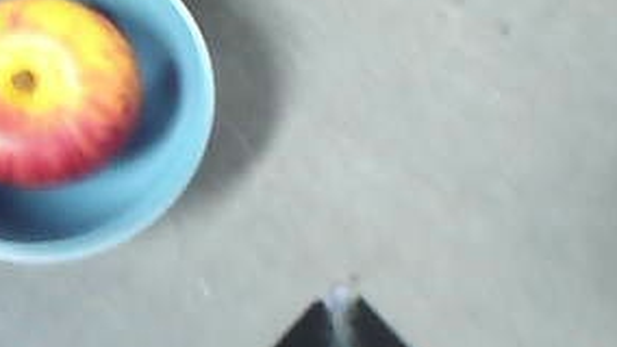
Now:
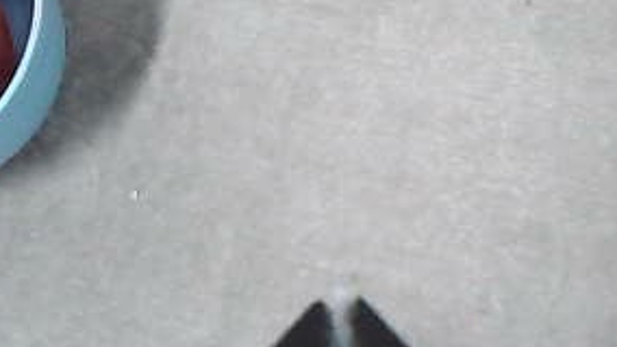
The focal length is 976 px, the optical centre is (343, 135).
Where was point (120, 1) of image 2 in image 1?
[243, 91]
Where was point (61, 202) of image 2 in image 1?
[134, 269]
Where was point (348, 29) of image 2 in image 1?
[444, 211]
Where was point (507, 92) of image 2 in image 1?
[559, 326]
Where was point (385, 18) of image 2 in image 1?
[479, 214]
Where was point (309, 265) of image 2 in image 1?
out of view
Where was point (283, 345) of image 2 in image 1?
on the gripper
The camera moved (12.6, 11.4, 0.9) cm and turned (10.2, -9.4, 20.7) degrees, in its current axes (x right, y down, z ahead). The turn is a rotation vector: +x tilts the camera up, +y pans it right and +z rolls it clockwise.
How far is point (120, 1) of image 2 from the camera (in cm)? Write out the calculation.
Same point in image 1: (243, 91)
Lens distortion: small
Corrected for the turn = (243, 91) rotated by (-10.2, 9.4, -20.7) degrees = (423, 272)
Shift in x = 423 − 120 = 303 px
Pixels from centre = 423 − 343 = 80 px
Depth = (focal length × move right − pixels from centre × move ahead) / shift = (976 × 12.6 − 80 × 0.9) / 303 = (12297.6 − 72) / 303 = 12225.6 / 303 = 40.3 cm
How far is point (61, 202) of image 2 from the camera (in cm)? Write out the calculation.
Same point in image 1: (134, 269)
Lens distortion: small
Corrected for the turn = (134, 269) rotated by (-10.2, 9.4, -20.7) degrees = (382, 485)
Shift in x = 382 − 61 = 321 px
Pixels from centre = 382 − 343 = 39 px
Depth = (focal length × move right − pixels from centre × move ahead) / shift = (976 × 12.6 − 39 × 0.9) / 321 = (12297.6 − 35.1) / 321 = 12262.5 / 321 = 38.2 cm
